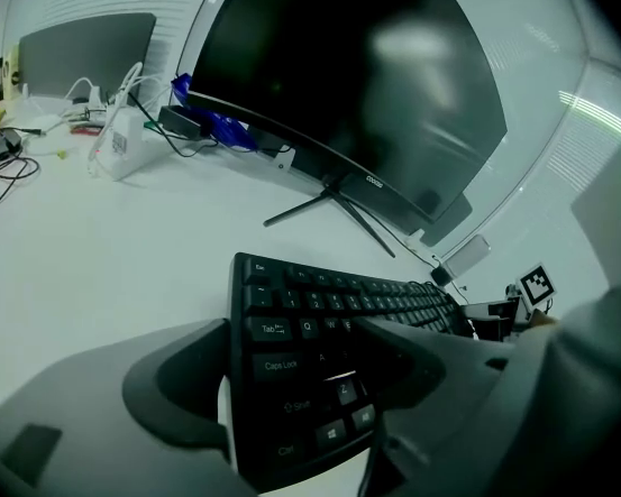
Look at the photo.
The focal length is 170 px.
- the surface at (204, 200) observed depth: 19.3 centimeters
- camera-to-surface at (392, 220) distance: 54.6 centimeters
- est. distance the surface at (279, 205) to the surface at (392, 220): 42.8 centimeters
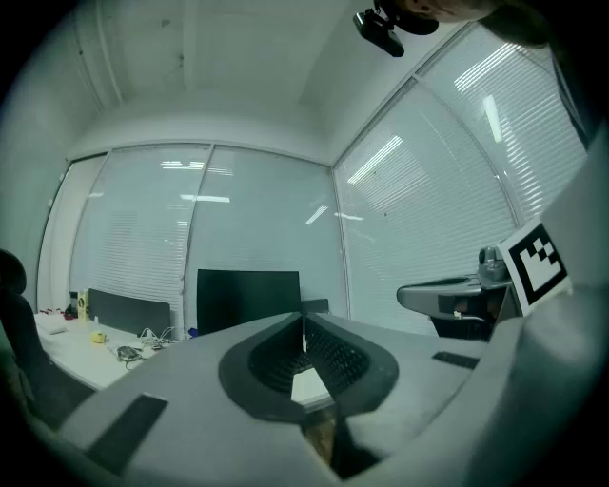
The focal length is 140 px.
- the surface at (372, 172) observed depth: 97.0 centimeters
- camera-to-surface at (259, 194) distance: 108.3 centimeters
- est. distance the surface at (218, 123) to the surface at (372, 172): 154.6 centimeters
